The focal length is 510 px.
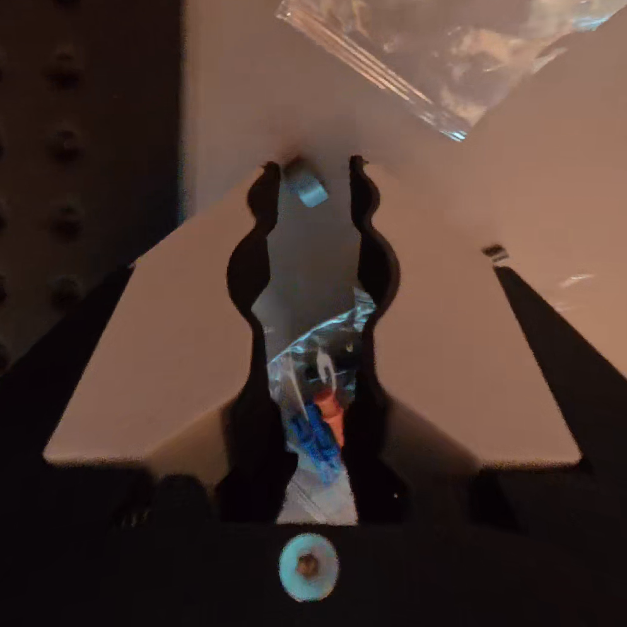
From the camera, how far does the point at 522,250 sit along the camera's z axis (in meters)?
0.154

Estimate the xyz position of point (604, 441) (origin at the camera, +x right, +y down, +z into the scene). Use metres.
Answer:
(0.037, 0.015, 0.070)

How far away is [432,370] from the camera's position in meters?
0.077

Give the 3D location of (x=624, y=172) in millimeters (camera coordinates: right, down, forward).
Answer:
(92, -43, 143)

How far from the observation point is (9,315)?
15.5cm

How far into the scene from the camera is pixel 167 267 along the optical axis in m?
0.093

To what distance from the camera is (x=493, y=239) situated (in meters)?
0.154

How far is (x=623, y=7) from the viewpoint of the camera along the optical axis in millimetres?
129

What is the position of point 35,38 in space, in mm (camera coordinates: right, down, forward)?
(-78, -78, 130)

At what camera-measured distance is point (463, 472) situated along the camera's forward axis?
68mm

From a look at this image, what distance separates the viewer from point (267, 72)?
0.145m

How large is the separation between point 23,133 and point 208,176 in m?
0.054

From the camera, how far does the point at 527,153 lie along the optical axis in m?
0.145
